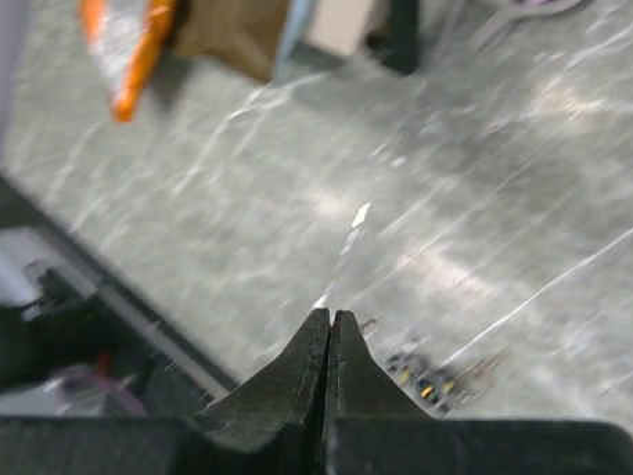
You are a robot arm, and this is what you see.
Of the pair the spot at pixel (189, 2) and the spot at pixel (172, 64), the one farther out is the spot at pixel (172, 64).
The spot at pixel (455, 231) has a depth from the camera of 0.39 m.
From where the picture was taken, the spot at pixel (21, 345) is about 0.53 m away.
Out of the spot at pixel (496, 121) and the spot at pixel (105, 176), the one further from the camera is the spot at pixel (105, 176).
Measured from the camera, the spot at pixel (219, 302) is 0.53 m away.
